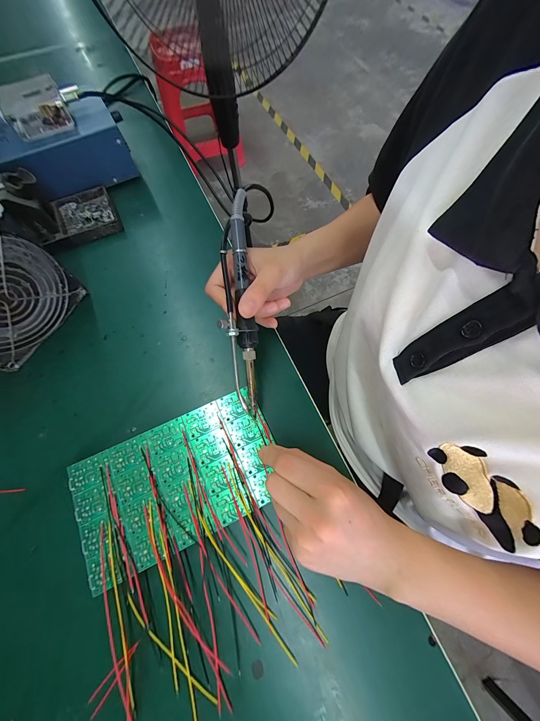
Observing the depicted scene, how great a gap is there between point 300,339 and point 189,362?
0.806 feet

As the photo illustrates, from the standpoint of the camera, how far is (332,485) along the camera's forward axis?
0.598ft

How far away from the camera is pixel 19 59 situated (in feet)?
1.80

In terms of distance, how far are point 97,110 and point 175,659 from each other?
58.1 cm

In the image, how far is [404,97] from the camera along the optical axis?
1.89m

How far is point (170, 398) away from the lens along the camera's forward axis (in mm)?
277

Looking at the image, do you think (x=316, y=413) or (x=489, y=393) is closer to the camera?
(x=489, y=393)

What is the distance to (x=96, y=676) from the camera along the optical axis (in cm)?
20.0

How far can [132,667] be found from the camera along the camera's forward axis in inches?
7.79

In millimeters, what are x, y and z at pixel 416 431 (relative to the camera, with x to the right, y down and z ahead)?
(107, 52, 198)

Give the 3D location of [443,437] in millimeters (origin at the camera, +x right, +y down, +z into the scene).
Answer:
(113, 50, 176)

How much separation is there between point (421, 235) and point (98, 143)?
15.97 inches

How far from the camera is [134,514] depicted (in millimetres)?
226

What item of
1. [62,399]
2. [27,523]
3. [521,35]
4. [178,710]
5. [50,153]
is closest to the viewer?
[521,35]

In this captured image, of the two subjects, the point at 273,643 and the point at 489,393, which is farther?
the point at 273,643

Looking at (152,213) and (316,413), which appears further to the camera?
(152,213)

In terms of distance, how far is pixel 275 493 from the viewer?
198 mm

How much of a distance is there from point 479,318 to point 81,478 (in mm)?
323

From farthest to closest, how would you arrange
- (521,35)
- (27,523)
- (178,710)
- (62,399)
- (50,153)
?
(50,153) → (62,399) → (27,523) → (178,710) → (521,35)

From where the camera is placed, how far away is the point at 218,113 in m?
0.61

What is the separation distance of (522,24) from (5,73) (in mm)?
898

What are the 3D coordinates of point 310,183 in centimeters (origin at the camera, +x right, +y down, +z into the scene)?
(22.8, -99.3, 152.0)

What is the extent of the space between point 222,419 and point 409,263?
0.660 feet
